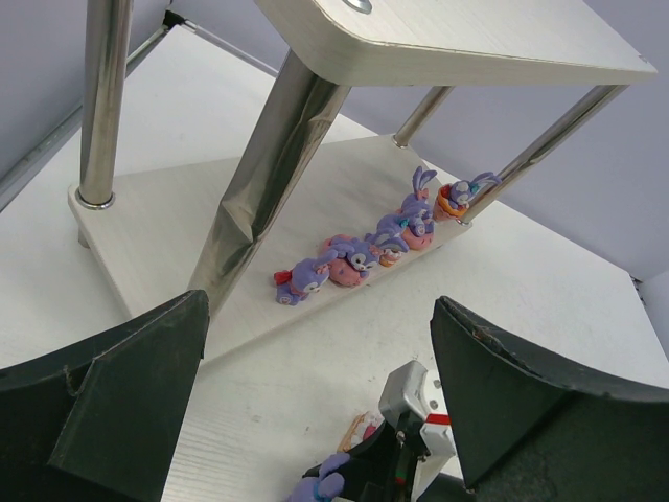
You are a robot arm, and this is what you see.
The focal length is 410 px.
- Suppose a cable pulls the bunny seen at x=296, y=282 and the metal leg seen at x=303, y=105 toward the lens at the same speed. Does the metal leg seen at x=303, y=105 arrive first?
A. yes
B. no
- A
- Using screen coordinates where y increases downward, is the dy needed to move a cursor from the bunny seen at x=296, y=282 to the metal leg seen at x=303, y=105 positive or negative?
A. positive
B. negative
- B
